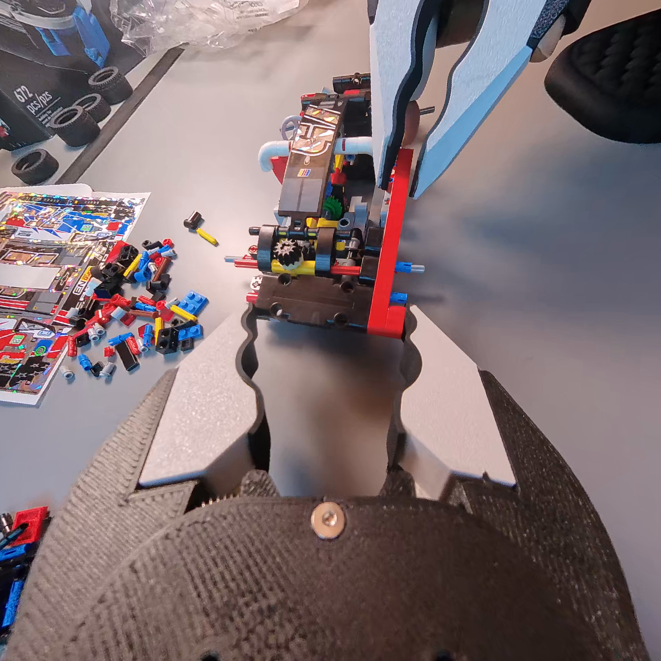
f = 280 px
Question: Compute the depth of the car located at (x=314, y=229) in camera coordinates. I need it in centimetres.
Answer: Approximately 14.2 centimetres.

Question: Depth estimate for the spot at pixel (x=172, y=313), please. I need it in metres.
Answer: 0.204 metres, roughly.

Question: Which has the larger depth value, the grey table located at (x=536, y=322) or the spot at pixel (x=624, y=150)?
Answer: The spot at pixel (x=624, y=150) is more distant.

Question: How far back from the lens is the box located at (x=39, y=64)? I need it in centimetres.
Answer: Roughly 32.4 centimetres from the viewpoint.

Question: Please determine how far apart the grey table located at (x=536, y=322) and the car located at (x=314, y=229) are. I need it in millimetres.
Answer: Around 136 millimetres.

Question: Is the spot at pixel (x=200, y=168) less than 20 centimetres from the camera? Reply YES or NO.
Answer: NO

